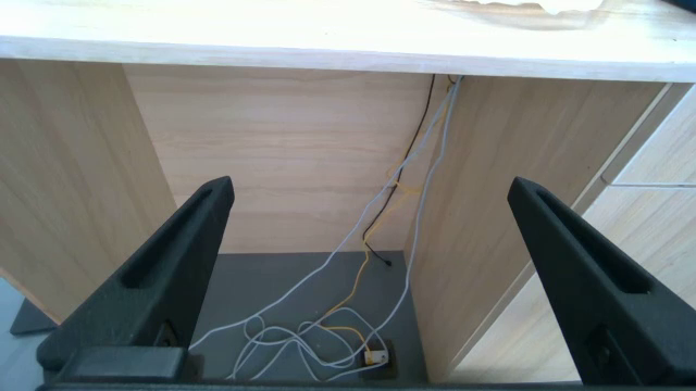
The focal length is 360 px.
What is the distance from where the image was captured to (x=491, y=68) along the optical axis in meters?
0.332

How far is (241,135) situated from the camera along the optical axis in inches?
34.20

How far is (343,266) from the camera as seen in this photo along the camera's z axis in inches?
46.47

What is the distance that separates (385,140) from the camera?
90.8 centimetres

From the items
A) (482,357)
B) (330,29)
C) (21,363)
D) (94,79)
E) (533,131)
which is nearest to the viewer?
(330,29)

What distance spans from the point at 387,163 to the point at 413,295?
0.441 metres

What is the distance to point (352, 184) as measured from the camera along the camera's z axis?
39.79 inches

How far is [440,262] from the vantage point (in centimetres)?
91.1

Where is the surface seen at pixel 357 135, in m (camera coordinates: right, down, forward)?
(0.029, -0.172, 0.891)

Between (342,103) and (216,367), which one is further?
(216,367)

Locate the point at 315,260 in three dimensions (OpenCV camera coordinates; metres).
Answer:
(-0.097, 0.181, 1.183)

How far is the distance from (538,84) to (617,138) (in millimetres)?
163

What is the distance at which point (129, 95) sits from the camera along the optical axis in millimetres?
759

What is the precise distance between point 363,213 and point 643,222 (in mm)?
711

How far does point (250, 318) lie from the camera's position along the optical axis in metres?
1.059

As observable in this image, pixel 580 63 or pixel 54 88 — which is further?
pixel 54 88

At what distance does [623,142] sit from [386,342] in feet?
2.725

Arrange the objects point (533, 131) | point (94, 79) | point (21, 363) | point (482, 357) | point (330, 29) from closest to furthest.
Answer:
1. point (330, 29)
2. point (533, 131)
3. point (94, 79)
4. point (482, 357)
5. point (21, 363)

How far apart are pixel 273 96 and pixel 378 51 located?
53.1 cm

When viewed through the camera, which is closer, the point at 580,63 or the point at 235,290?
the point at 580,63

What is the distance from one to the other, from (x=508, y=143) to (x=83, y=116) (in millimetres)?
728

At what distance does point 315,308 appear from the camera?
109.6 centimetres

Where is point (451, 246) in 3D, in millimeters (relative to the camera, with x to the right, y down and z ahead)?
(248, 96, 842)
